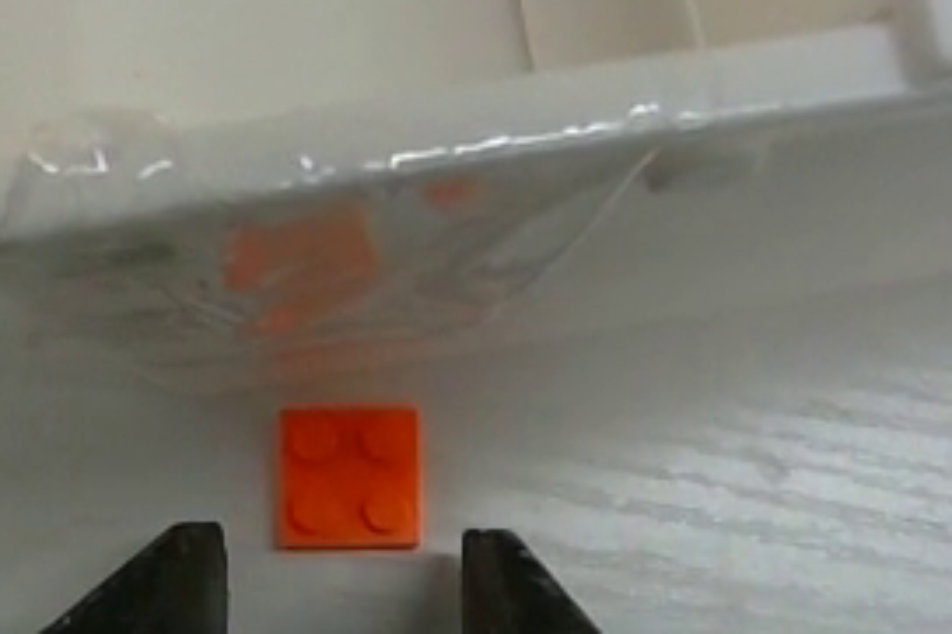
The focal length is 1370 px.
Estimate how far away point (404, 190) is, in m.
0.073
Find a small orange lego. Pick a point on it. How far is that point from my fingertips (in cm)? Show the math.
Where the fingertips would meet: at (359, 558), depth ≈ 14.9 cm
Small orange lego: at (348, 457), depth ≈ 15.8 cm
Forward = object depth − fingertip depth = 15.8 − 14.9 = 0.9 cm
Right of the fingertips ≈ -0.2 cm
Down from the fingertips ≈ -1.1 cm
Straight-line distance = √(forward² + right² + down²) = √(0.9² + (-0.2)² + (-1.1)²) = 1.4 cm
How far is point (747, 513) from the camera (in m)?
0.162
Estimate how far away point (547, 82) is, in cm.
7.1
